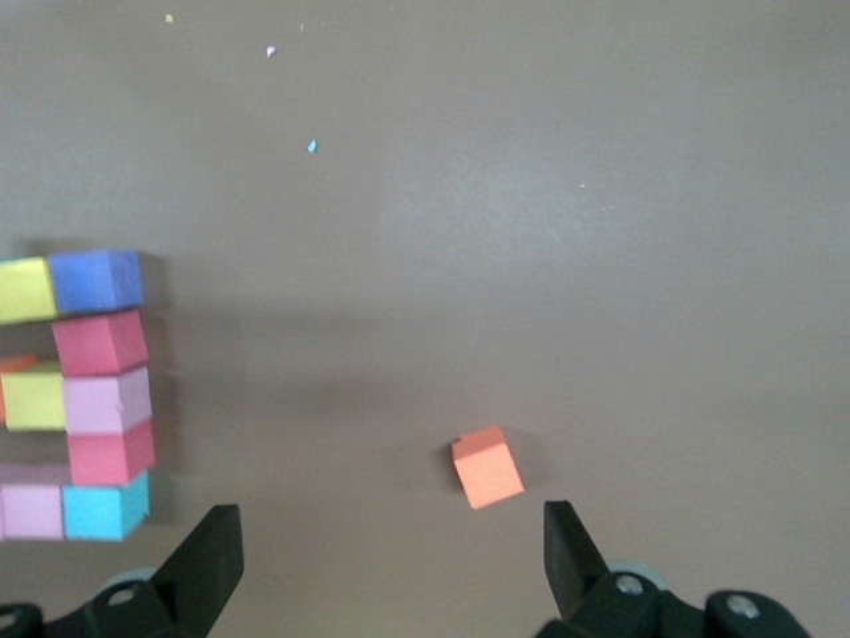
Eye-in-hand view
[request] Calculate the distance from the purple block seen at (x=101, y=404) to the cube seen at (x=485, y=465). Give it in cm.
[reply] 41.3 centimetres or so.
[request] How wide is the cube seen at (x=485, y=465), so I know how far to open the claw? Give it in cm.
[reply] About 5.9 centimetres, judging by the image.
[request] Judging from the image, how far is the bluish block seen at (x=98, y=512) from the yellow block seen at (x=28, y=299)? Give it in cm.
[reply] Just about 23.9 centimetres.
